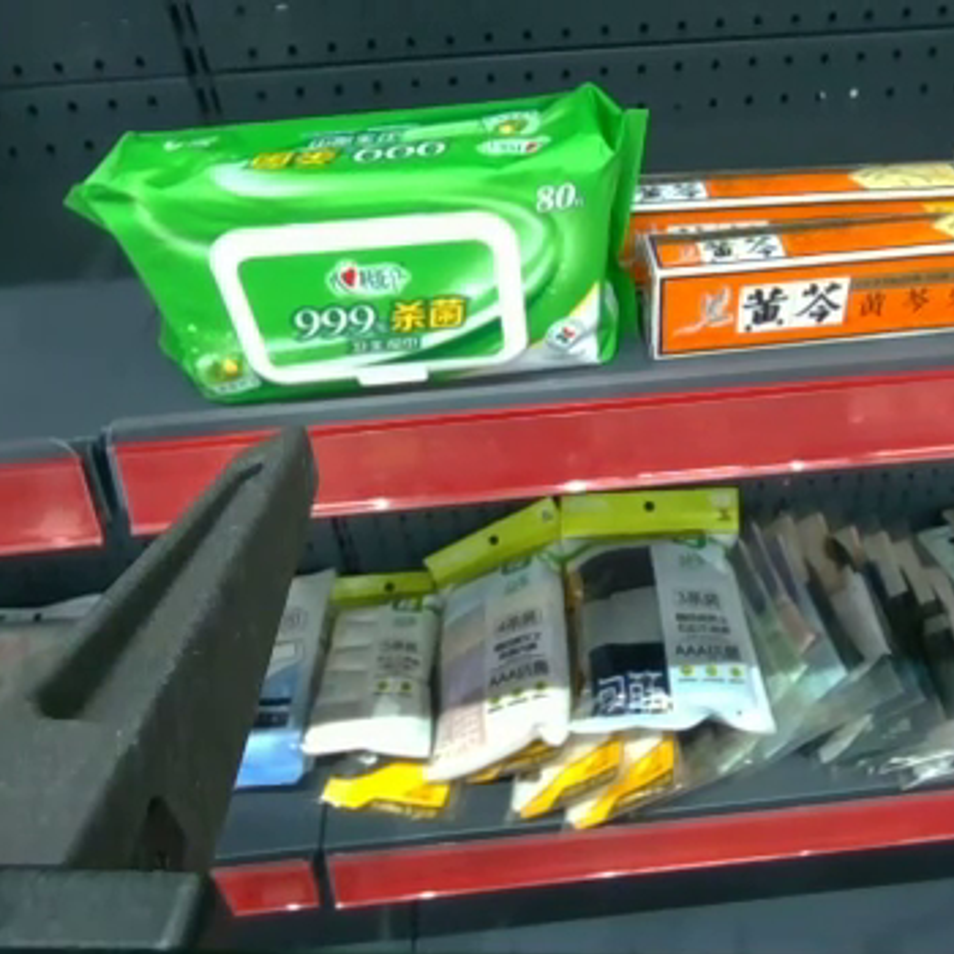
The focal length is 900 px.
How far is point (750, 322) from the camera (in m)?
0.42
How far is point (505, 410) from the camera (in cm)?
41.0
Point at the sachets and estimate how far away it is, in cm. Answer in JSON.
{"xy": [532, 655], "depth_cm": 78.7}
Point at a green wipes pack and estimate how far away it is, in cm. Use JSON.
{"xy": [372, 233], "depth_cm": 35.0}
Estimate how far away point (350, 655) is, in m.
0.80
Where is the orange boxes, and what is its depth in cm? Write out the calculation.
Pixel: (849, 273)
Opposite edges: (853, 222), (863, 336)
Span in the image = sqrt((863 - 853)^2 + (336 - 222)^2) = 114 px
Actual span ≈ 5.4 cm
Depth = focal length * actual span / span in the image = 900 * 5.4 / 114 = 42.6 cm
